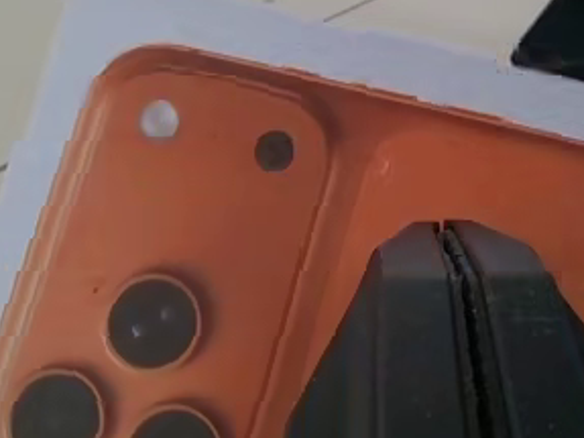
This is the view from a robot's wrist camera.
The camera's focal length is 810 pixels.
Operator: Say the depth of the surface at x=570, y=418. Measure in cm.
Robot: 6.2 cm
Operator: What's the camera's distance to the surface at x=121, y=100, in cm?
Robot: 13.0 cm
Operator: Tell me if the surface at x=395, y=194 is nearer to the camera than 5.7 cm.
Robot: no
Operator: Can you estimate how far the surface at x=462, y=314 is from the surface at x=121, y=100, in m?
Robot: 0.077 m
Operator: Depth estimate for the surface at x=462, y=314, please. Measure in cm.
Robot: 7.2 cm
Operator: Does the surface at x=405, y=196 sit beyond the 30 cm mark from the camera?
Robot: no
